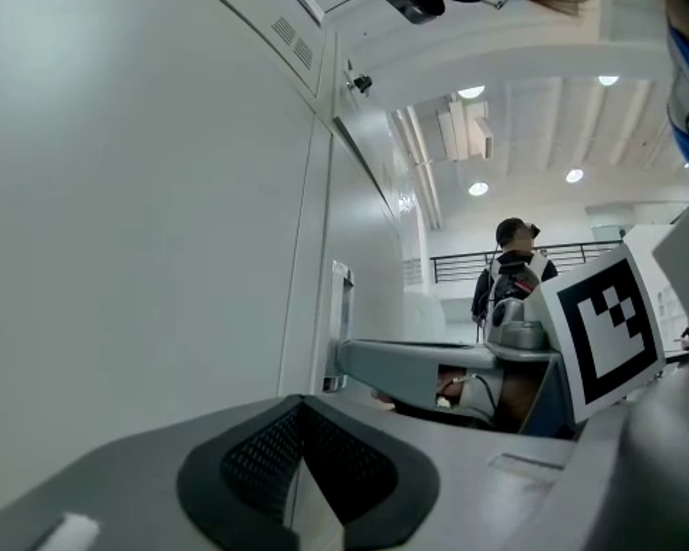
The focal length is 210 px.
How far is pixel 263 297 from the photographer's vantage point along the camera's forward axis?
0.364ft

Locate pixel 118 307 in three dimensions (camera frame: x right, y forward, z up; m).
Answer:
(-0.074, 0.047, -0.009)

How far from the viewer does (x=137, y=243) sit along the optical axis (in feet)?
0.182

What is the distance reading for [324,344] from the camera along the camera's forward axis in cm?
16.0

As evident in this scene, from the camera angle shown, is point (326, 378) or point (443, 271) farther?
point (443, 271)

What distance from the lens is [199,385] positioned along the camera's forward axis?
7.0 centimetres

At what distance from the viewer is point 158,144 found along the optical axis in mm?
63

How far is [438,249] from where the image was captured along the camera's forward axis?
5766 millimetres

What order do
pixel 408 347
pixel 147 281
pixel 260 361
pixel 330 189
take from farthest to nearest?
pixel 330 189 > pixel 408 347 > pixel 260 361 > pixel 147 281

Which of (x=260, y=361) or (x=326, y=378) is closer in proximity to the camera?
(x=260, y=361)

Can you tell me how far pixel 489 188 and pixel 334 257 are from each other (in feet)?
21.877

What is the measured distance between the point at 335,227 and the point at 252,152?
0.102 m

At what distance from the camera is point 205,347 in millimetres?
76

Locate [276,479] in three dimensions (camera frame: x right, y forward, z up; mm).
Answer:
(-26, 68, -90)

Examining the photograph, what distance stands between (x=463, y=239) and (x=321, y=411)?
6371mm

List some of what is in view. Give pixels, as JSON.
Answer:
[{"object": "broad grey door panel", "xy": [91, 219]}]

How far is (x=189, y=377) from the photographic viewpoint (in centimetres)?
6.7

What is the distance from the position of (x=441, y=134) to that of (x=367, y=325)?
5.168 m
